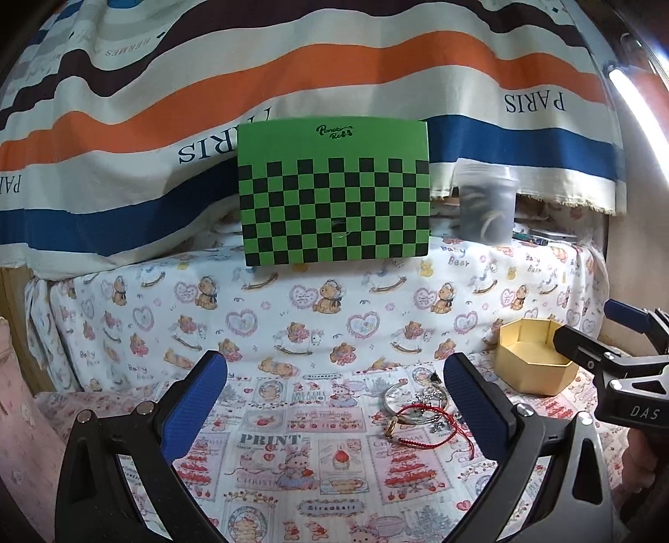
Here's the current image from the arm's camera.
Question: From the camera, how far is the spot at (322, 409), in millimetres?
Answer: Roughly 226 mm.

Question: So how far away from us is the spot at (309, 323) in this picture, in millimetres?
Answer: Roughly 267 mm.

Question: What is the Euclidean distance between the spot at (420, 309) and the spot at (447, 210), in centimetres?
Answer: Roughly 18.2 cm.

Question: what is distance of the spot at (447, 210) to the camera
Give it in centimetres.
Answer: Roughly 36.0 cm.

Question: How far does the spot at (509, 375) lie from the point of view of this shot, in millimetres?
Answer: Roughly 225 mm.

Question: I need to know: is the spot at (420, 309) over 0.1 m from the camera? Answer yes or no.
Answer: Yes.

